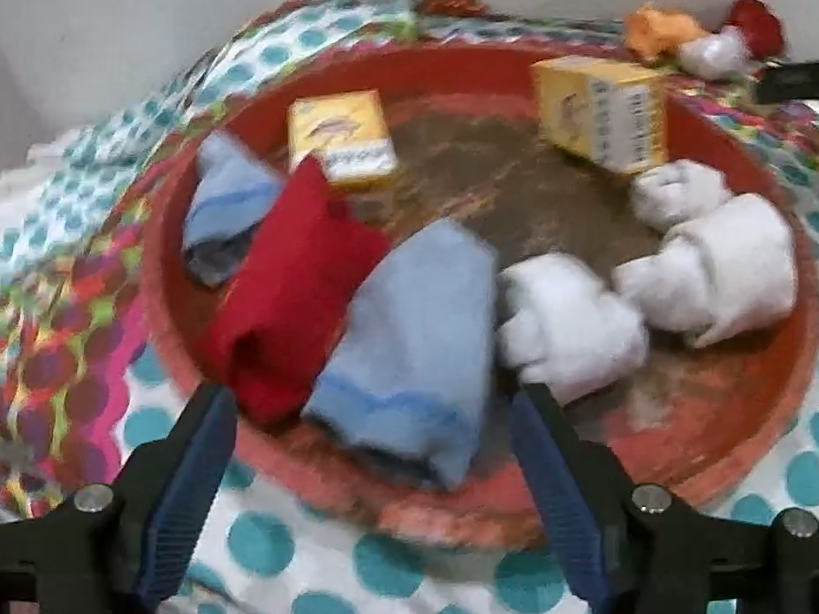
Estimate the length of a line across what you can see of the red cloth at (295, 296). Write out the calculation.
True size ≈ 4.5 cm
Edge pixels: (240, 266), (344, 323)
Apparent size = √((344 - 240)² + (323 - 266)²) = 119 px
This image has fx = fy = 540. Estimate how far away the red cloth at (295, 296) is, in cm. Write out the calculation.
Depth = focal length × true size / apparent size = 540 × 4.5 / 119 = 20.4 cm
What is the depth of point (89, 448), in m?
0.192
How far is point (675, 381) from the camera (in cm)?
19.7
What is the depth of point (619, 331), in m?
0.173
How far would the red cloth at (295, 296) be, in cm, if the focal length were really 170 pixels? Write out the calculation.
Depth = focal length × true size / apparent size = 170 × 4.5 / 119 = 6.4 cm
